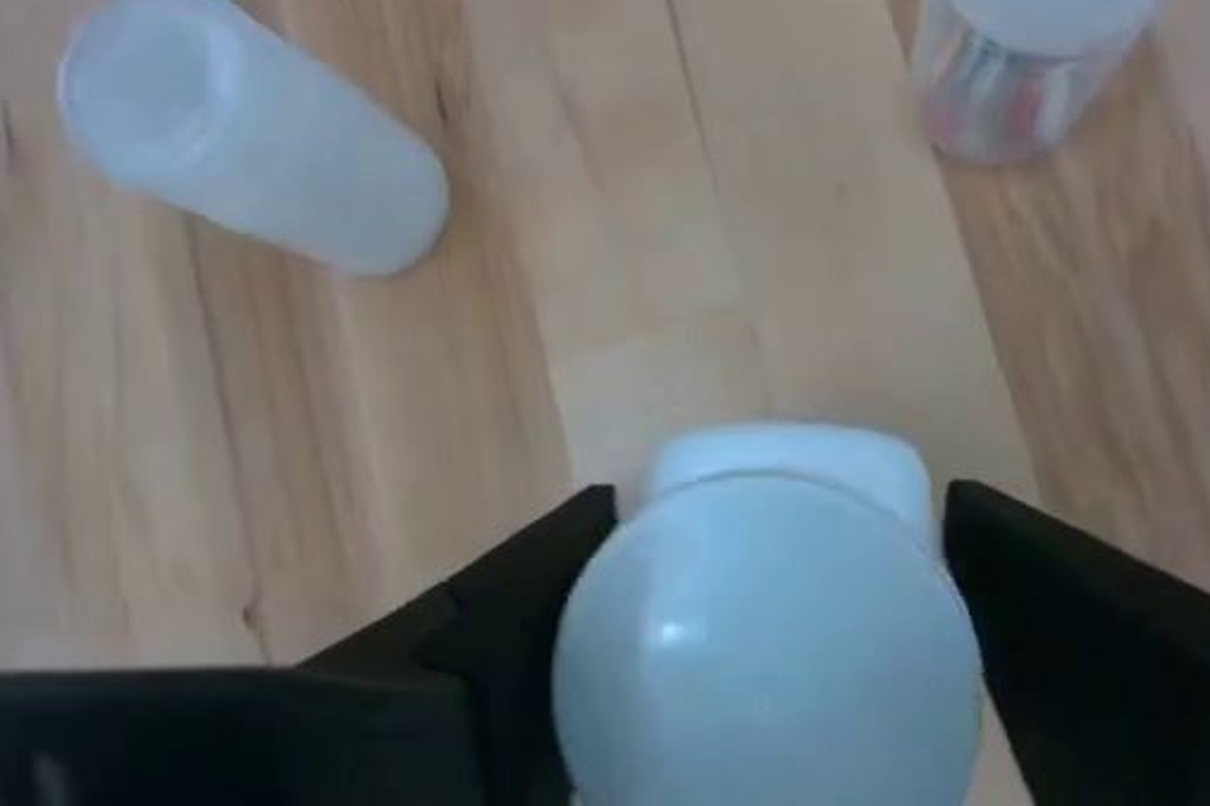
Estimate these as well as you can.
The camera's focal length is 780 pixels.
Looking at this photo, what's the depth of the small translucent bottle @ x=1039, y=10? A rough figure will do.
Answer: 10 centimetres
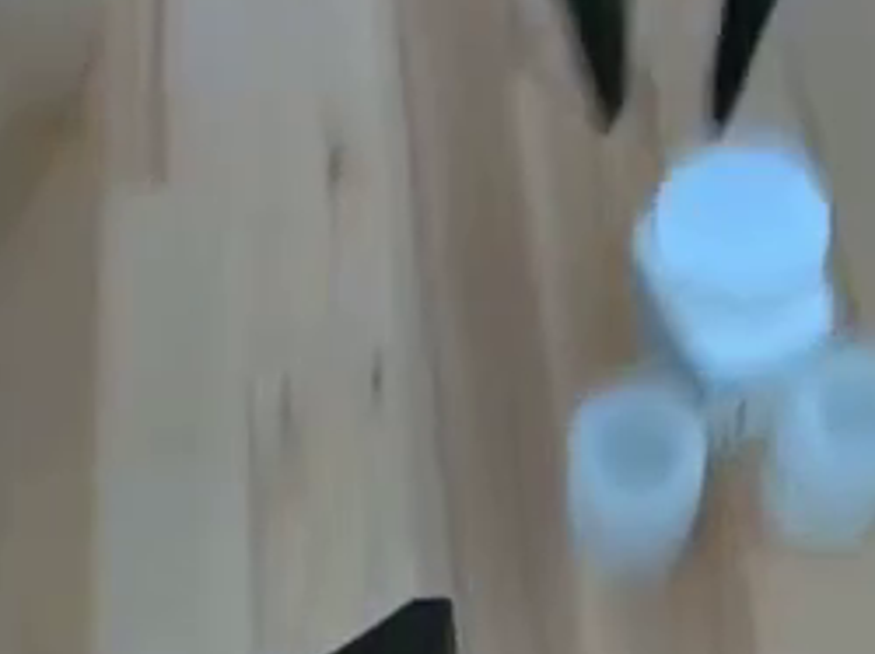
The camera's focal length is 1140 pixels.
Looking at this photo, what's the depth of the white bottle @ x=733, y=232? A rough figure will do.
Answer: 25 centimetres
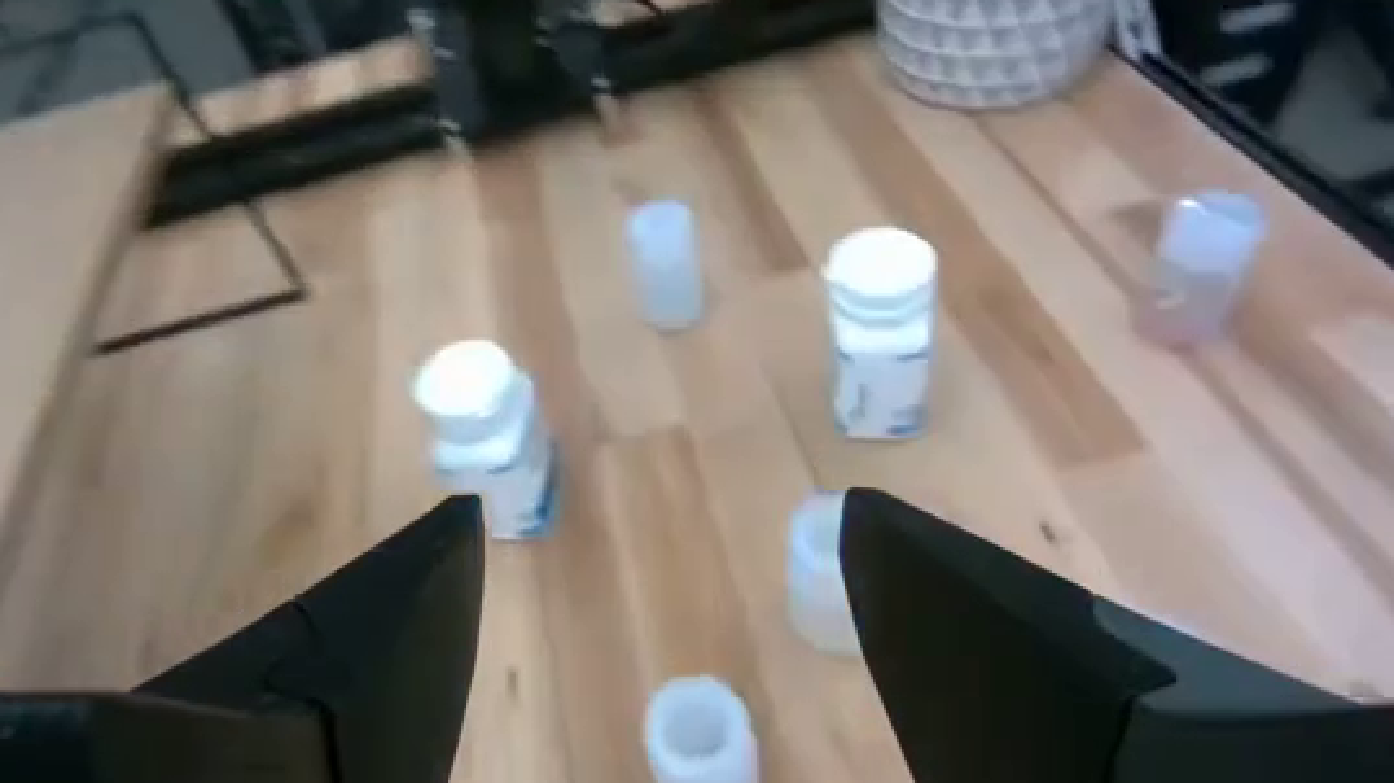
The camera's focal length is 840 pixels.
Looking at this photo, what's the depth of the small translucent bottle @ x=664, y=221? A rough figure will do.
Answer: 40 centimetres
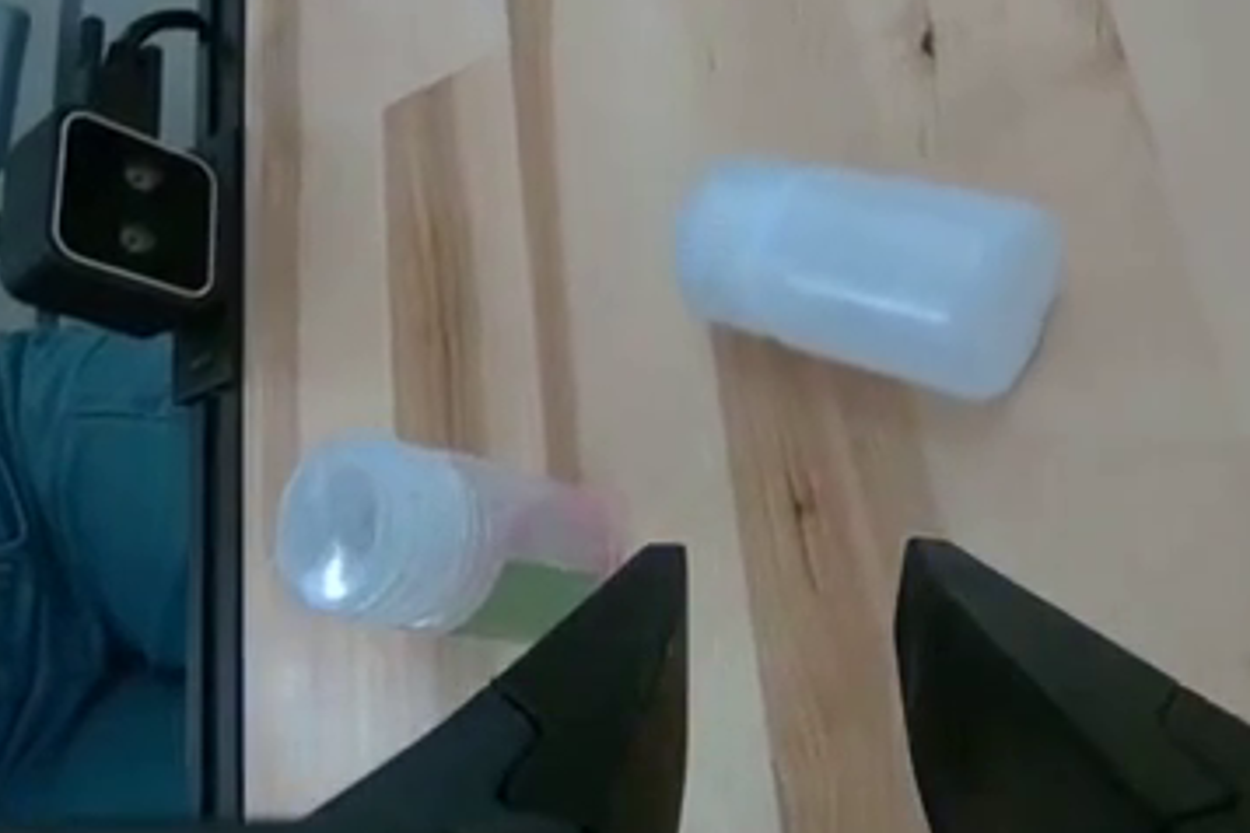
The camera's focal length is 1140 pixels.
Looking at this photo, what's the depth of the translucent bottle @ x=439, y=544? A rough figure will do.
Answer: 19 centimetres
